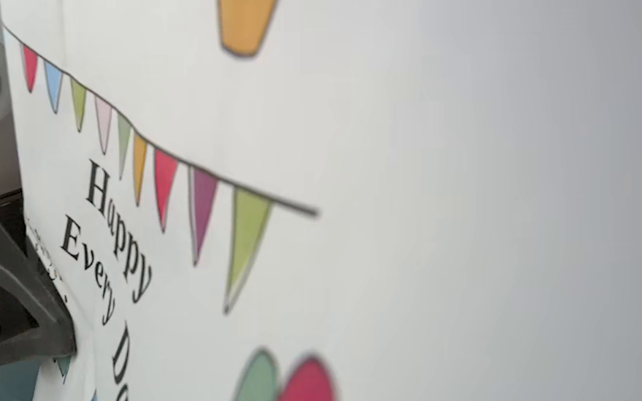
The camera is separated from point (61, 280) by 0.148 meters.
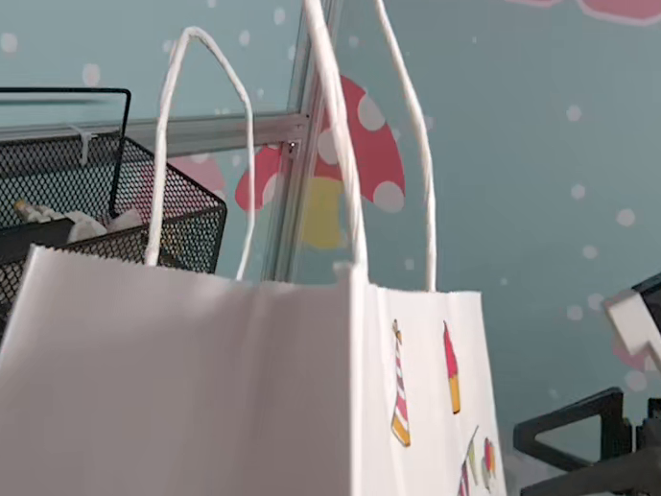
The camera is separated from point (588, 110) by 0.688 meters.
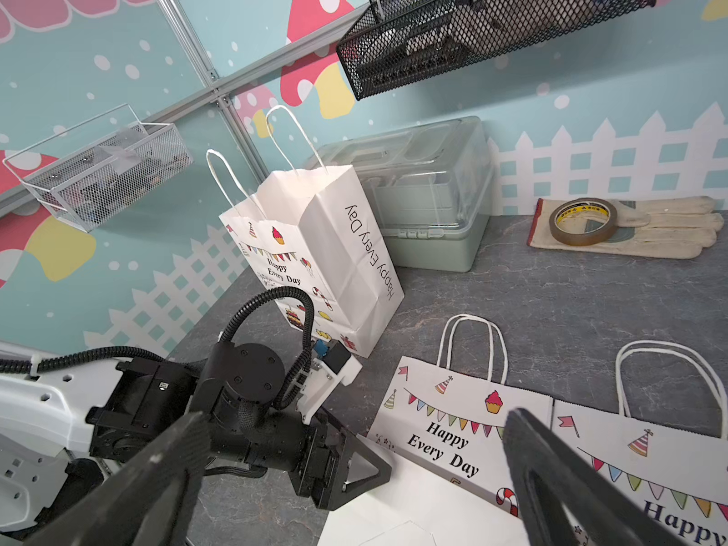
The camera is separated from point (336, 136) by 0.784 meters.
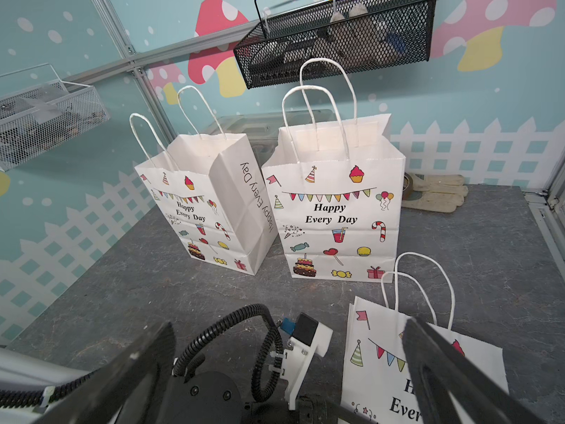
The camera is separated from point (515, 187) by 0.577 meters.
